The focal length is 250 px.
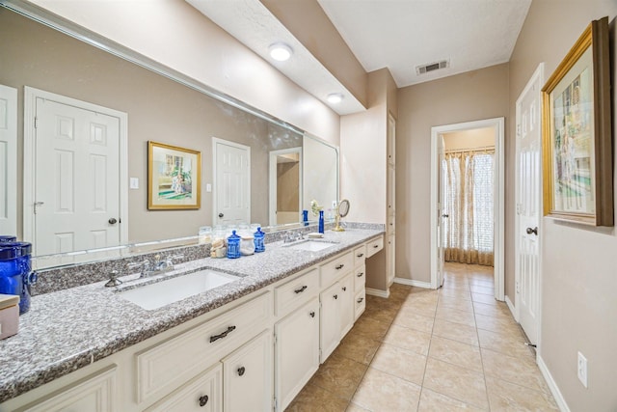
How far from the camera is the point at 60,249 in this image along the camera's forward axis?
3.26 feet

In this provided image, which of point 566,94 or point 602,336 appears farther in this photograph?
point 566,94

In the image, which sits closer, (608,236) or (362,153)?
(608,236)

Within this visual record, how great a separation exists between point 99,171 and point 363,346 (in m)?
2.09

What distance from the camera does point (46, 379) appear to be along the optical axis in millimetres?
518

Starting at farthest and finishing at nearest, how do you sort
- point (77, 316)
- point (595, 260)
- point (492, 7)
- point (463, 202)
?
1. point (463, 202)
2. point (492, 7)
3. point (595, 260)
4. point (77, 316)

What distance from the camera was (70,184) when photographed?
3.30 feet

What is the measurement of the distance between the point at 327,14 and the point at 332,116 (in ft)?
3.50

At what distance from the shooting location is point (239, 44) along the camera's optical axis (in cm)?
171

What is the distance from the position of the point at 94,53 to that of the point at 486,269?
17.0ft

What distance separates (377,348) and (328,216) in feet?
5.00

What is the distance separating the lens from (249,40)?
170cm

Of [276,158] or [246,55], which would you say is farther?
[276,158]

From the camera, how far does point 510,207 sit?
2.78 m

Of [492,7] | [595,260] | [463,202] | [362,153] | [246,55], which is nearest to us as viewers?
[595,260]

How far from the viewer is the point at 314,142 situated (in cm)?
277

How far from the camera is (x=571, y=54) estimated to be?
126 centimetres

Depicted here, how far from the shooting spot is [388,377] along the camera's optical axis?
5.51 ft

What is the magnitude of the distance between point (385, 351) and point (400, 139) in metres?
2.66

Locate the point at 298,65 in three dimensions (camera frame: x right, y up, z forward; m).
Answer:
(-0.08, 1.15, 2.05)

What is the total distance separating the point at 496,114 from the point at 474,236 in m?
2.30

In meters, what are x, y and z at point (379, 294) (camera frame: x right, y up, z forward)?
(0.86, -1.08, 3.06)

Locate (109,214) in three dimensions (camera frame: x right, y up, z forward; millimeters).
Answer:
(-894, -39, 1130)
